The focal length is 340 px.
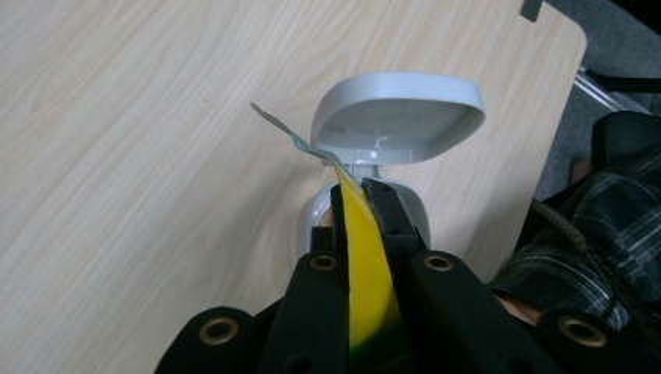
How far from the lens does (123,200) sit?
10.31 inches

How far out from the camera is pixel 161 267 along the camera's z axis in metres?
0.258

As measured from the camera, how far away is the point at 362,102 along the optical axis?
12.7 centimetres

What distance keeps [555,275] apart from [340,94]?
22.9cm

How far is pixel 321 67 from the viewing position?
0.321 metres

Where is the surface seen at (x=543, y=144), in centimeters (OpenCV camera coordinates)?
(23.0, -4.5, 36.0)

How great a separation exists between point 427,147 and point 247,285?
0.177m

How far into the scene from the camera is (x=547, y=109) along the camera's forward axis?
0.371 meters

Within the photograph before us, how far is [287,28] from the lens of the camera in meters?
0.322

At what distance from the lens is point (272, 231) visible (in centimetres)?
28.1

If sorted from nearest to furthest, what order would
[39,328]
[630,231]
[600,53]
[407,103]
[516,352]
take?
1. [516,352]
2. [407,103]
3. [39,328]
4. [630,231]
5. [600,53]

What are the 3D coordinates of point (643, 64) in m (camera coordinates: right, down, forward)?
(1.266, -0.491, 1.354)

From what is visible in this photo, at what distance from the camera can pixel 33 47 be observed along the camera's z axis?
27.0 cm

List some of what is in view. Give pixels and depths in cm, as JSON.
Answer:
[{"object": "small grey bin", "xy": [395, 117], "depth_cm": 15.7}]

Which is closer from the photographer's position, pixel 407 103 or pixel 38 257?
pixel 407 103

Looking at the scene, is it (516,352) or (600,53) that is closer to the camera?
(516,352)

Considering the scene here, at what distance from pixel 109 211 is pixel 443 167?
0.955 ft

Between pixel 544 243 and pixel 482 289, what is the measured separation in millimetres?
270
